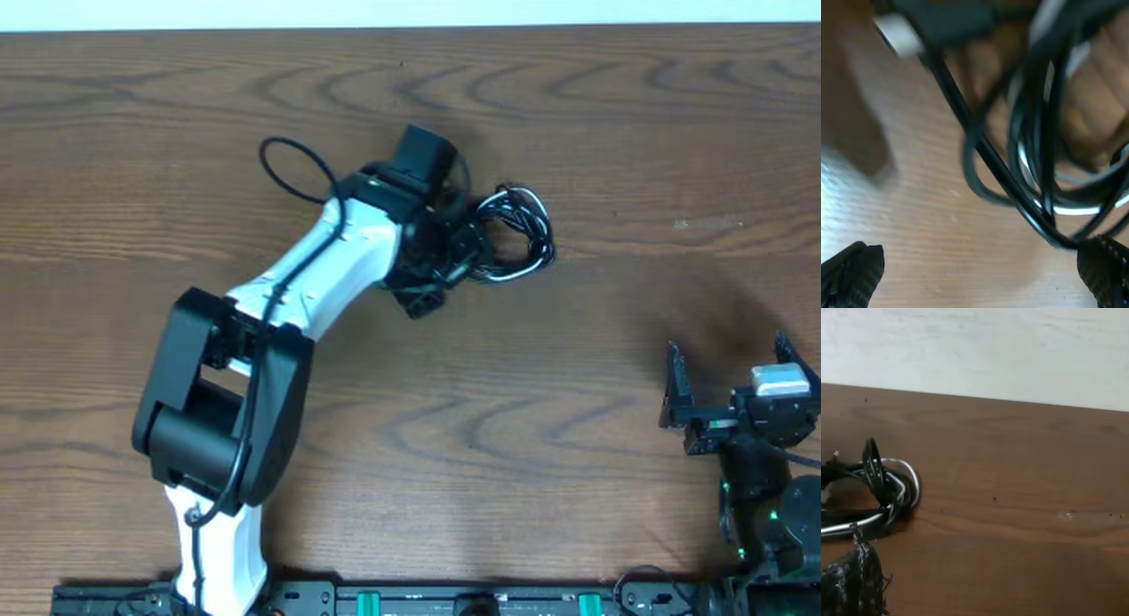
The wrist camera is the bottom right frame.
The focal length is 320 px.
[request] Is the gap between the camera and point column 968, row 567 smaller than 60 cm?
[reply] yes
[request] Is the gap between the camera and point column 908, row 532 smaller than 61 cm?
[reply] yes
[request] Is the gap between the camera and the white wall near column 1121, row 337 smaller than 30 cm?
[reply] no
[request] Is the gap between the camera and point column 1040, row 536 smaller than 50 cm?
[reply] yes
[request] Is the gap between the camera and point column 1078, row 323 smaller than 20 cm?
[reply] no
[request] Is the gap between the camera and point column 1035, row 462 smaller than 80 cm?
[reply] yes
